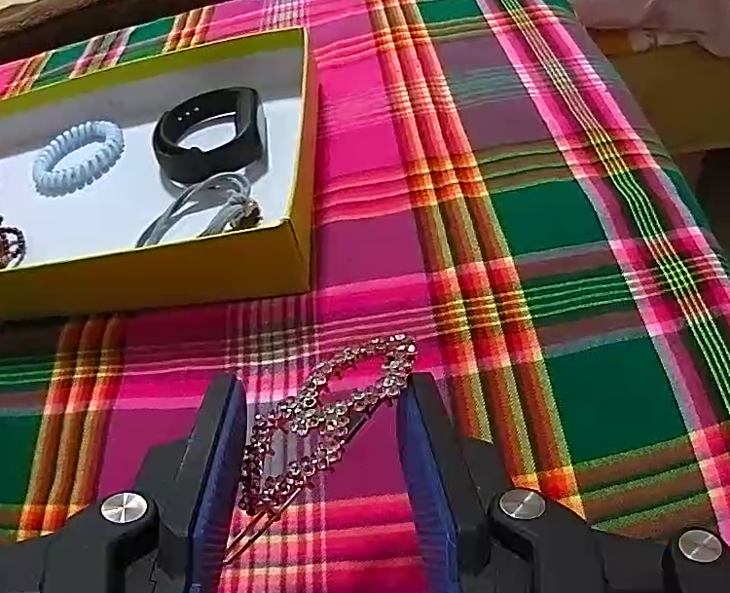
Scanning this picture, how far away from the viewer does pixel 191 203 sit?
0.250 meters

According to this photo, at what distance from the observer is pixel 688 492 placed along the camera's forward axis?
144 millimetres

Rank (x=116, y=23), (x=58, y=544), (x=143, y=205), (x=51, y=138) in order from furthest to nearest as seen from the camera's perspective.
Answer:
(x=116, y=23) → (x=51, y=138) → (x=143, y=205) → (x=58, y=544)

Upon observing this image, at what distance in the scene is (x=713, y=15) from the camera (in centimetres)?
48.2

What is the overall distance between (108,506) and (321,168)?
0.642ft

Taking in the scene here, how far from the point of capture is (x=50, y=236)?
0.252 metres

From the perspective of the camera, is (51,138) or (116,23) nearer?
(51,138)

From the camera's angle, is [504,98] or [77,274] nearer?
[77,274]

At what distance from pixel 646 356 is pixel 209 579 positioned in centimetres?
14.8

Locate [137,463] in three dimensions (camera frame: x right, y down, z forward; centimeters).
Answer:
(-7.0, 5.4, 17.4)

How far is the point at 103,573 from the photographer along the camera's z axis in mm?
65

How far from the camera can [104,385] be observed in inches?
7.73

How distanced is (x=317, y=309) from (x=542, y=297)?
0.249ft

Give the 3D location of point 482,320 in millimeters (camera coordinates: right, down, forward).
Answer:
(38, 8, 192)

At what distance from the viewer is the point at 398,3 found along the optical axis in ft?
1.124

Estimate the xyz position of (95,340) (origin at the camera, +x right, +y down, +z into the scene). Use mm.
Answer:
(-100, 18, 209)

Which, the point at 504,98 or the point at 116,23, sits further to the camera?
the point at 116,23

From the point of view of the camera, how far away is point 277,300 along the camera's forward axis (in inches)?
8.29

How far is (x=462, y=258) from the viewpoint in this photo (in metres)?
0.209

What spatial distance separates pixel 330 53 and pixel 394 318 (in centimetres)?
19.1

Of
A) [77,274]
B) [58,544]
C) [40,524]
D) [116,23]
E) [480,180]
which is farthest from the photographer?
[116,23]

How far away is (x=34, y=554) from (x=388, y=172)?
20.3cm

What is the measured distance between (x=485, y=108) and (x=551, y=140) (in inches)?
1.47
